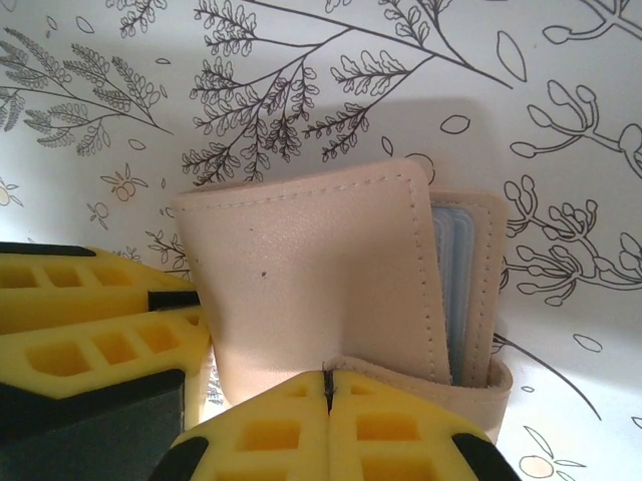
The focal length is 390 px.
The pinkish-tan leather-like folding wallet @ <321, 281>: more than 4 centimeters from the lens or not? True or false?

true

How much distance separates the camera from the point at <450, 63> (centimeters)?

8.6 centimeters

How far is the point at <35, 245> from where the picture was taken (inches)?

4.2 inches

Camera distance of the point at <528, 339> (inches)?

3.9 inches

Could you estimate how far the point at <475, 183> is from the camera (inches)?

3.6 inches

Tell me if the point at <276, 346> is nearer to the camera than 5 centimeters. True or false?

false

